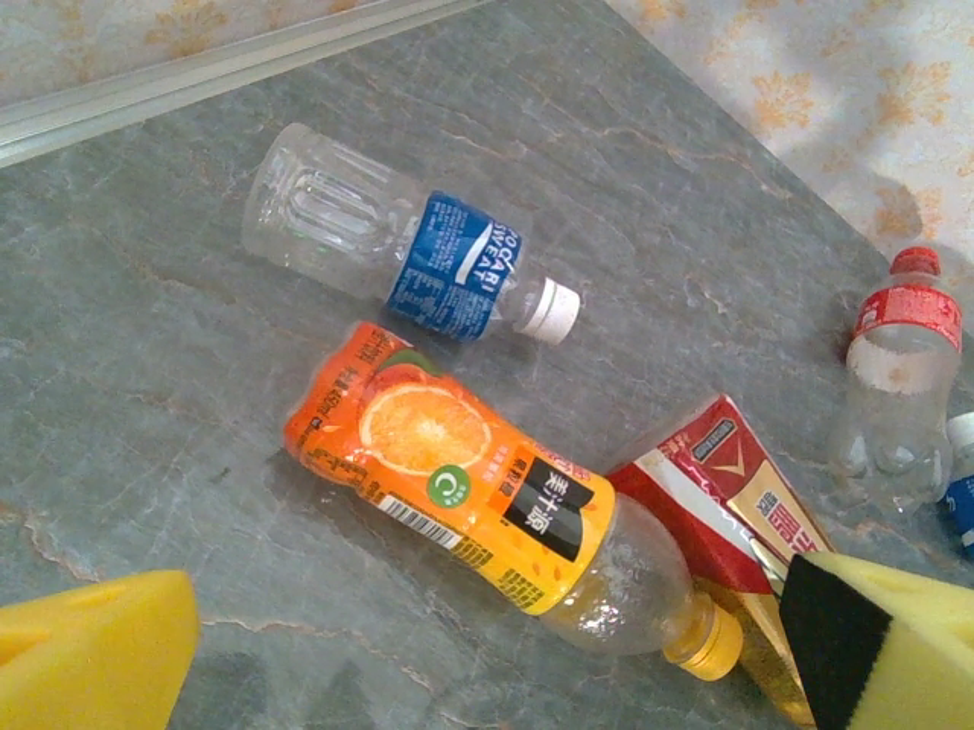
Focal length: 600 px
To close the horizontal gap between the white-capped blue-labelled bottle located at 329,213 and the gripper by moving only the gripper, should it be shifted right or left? left
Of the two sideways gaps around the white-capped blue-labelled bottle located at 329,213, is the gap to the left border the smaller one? yes
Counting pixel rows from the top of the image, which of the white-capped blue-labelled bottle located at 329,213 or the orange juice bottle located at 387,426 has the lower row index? the white-capped blue-labelled bottle
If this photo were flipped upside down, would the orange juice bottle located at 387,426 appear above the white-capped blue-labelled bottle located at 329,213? yes
